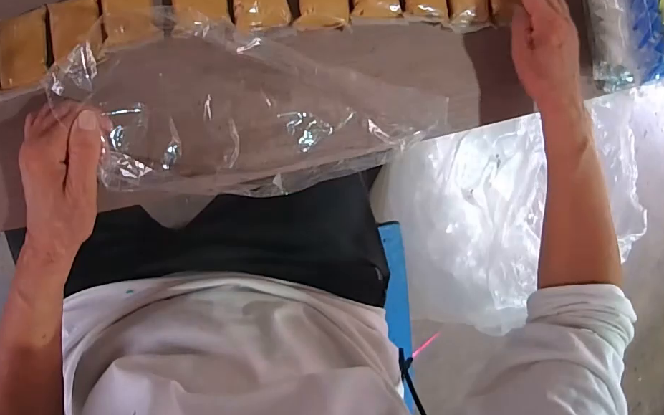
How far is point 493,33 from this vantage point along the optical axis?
0.40 meters

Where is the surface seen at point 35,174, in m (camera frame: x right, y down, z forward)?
(-0.209, -0.014, 0.259)

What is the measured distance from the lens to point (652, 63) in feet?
1.23

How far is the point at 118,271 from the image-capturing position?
0.43 meters

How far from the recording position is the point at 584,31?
43.6 centimetres

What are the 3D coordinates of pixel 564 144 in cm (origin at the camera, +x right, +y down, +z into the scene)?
(21.6, -5.2, 36.6)

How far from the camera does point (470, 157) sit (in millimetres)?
588

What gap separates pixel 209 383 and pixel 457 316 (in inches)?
19.24

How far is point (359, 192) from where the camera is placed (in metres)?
0.48

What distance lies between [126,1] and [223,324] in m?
0.28

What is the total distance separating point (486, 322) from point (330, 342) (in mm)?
349

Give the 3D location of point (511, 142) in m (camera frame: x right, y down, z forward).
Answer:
(0.255, -0.086, 0.582)

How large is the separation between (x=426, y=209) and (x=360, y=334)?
0.28m

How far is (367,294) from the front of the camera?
0.47 m

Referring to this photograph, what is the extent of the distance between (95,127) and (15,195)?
0.12 meters

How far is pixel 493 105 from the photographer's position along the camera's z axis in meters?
0.41

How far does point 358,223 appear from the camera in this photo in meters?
0.48

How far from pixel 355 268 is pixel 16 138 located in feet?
1.18
